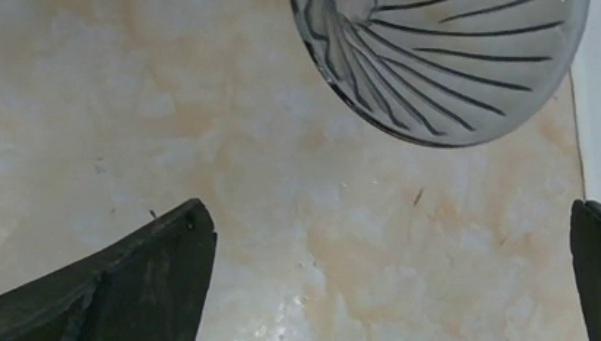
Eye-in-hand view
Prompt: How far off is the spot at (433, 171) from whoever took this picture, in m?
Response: 0.289m.

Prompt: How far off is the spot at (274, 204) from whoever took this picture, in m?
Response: 0.265m.

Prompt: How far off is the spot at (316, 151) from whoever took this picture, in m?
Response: 0.269m.

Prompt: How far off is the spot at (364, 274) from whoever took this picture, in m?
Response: 0.284m.

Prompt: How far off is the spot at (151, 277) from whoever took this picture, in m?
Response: 0.116m.

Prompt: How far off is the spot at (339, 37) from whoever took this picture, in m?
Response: 0.191m.

